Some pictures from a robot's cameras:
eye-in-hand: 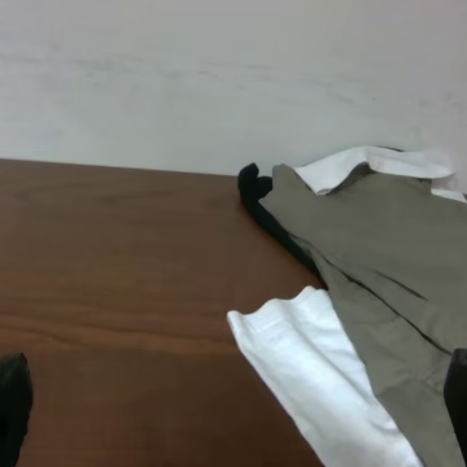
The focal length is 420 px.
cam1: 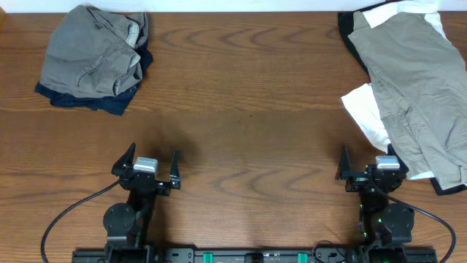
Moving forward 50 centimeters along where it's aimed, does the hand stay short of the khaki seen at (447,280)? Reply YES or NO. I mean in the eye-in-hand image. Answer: NO.
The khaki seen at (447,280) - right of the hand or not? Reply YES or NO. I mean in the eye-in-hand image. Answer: YES.
